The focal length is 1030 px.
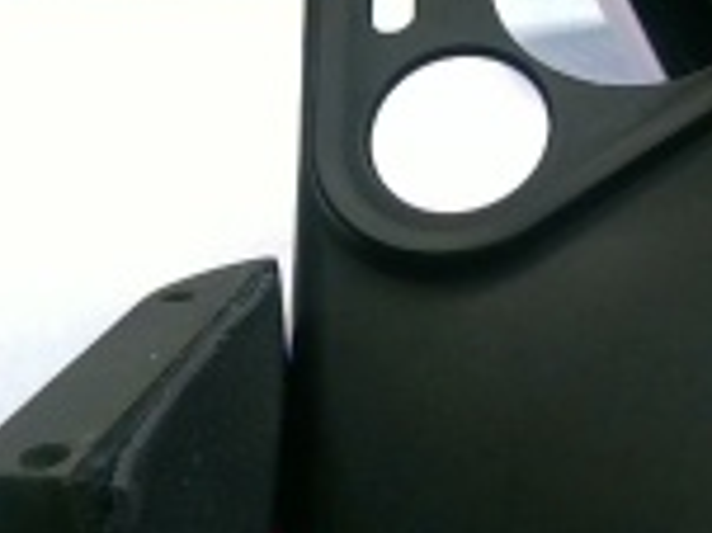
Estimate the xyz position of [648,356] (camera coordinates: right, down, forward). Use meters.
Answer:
(0.025, 0.008, 0.085)

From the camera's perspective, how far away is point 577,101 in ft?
0.314

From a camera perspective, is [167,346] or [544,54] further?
[544,54]

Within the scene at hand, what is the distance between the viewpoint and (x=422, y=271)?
92mm

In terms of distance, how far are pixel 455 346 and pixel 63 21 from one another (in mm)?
307

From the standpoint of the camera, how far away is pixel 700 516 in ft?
0.263

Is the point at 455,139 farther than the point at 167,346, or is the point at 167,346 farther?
the point at 455,139

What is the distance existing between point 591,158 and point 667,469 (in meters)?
0.029

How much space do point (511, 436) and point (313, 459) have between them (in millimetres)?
18

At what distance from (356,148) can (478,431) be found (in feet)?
0.096

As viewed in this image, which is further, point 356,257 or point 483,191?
point 483,191

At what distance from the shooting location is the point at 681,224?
0.088 metres

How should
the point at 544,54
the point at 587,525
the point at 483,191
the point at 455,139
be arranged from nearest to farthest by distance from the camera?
1. the point at 587,525
2. the point at 483,191
3. the point at 455,139
4. the point at 544,54

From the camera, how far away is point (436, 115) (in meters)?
0.344

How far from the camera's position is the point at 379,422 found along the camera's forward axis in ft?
0.298

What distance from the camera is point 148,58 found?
1.155 feet

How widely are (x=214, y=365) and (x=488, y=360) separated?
23 millimetres

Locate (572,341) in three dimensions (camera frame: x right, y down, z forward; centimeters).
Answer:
(1.9, 0.7, 8.7)

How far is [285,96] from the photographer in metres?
0.342

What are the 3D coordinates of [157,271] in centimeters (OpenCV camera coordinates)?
(-4.6, 0.1, 26.5)

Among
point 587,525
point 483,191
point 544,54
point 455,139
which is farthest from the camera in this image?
point 544,54

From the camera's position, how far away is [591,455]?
0.276 feet
